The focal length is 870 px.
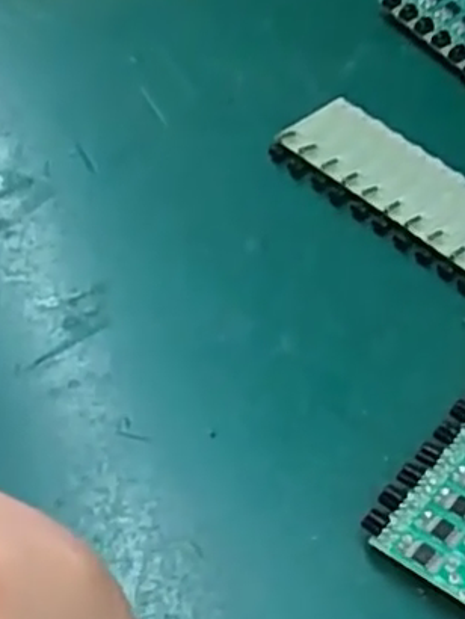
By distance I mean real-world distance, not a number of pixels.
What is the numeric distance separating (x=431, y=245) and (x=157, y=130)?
0.094 metres

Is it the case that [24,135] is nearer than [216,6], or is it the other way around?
[24,135]

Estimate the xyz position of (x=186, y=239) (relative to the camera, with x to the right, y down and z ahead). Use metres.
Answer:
(-0.013, -0.019, 0.257)

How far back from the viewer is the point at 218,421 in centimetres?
21.9

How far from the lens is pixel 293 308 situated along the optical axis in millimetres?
241

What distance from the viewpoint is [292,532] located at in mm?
202

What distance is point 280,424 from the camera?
0.219m

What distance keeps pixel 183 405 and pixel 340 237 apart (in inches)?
2.88

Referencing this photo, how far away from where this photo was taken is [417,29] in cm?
30.8

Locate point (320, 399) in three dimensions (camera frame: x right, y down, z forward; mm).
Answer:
(23, 23, 222)

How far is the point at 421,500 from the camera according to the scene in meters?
0.197

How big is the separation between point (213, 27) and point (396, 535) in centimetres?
20.0

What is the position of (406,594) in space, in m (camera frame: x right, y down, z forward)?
(0.040, 0.066, 0.192)

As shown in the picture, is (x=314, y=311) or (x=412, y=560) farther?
(x=314, y=311)

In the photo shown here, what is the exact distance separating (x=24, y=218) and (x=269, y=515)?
116 millimetres

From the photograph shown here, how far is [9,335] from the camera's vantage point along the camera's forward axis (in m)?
0.235

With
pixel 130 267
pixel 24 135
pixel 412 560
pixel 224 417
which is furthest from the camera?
pixel 24 135

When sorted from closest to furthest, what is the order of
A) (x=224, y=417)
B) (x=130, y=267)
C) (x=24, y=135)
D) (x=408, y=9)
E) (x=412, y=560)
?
(x=412, y=560) < (x=224, y=417) < (x=130, y=267) < (x=24, y=135) < (x=408, y=9)

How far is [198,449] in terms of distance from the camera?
0.216 m

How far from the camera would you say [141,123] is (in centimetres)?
28.8

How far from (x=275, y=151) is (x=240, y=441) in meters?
0.101

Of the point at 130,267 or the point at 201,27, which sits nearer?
the point at 130,267

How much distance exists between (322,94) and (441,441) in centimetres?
13.2
